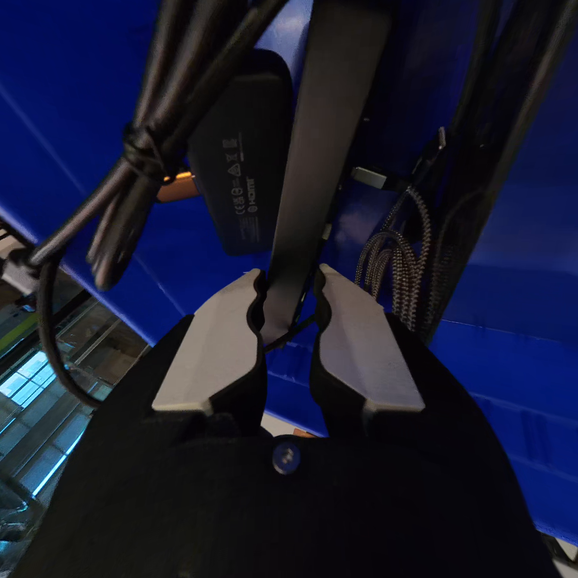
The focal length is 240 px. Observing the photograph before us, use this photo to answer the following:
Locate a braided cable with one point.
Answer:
(403, 259)

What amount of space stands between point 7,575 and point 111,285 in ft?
13.20

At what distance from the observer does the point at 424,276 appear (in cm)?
9.6

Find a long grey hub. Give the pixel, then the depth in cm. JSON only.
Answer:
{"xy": [315, 175], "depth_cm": 8.6}

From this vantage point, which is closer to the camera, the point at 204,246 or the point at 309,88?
the point at 309,88

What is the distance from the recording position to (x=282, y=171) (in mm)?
101

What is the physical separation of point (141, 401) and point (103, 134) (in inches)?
4.65

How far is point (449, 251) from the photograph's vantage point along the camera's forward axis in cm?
7.9

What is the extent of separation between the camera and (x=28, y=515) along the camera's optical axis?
3.52m

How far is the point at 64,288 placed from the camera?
3.68m

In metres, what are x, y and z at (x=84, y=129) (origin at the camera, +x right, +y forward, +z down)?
(-0.087, 0.103, -0.068)

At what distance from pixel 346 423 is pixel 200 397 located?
0.04 meters

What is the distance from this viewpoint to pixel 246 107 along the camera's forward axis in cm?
7.6

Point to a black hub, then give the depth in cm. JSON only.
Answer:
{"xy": [240, 162], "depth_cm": 9.6}

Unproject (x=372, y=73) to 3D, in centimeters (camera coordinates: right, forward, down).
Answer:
(2.2, 6.5, -5.8)

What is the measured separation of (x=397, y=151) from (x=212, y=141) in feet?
0.27

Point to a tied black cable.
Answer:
[137, 175]

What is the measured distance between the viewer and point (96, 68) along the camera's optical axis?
101 millimetres

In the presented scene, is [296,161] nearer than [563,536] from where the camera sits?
Yes

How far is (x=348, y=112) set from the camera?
72 mm
